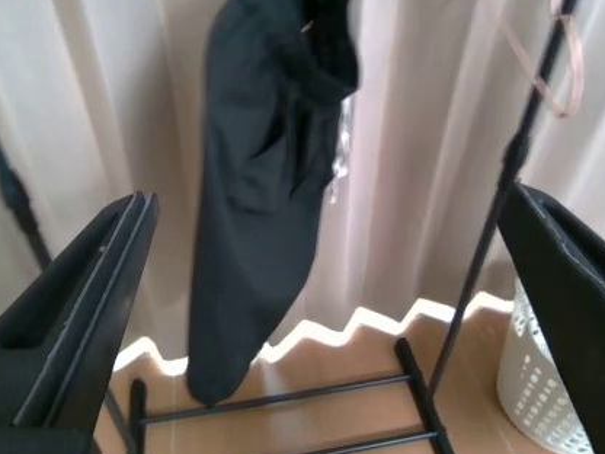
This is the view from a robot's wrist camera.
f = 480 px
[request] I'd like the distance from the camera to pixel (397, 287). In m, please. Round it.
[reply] That's 1.36m.
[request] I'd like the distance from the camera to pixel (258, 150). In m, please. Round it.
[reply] That's 0.50m.
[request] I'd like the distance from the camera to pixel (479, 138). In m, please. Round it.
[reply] That's 1.13m.
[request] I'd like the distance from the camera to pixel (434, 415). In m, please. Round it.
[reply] That's 1.26m.
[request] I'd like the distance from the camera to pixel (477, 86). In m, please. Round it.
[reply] That's 1.03m.
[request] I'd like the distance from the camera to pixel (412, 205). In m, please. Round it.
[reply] That's 1.16m.
